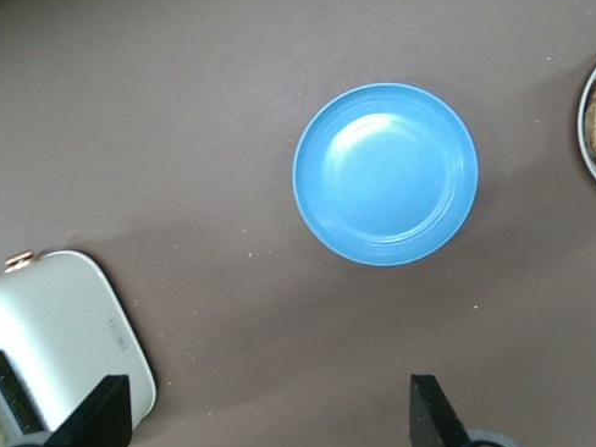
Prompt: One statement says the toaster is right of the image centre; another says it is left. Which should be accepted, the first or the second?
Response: the second

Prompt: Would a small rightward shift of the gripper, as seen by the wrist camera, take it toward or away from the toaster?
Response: away from

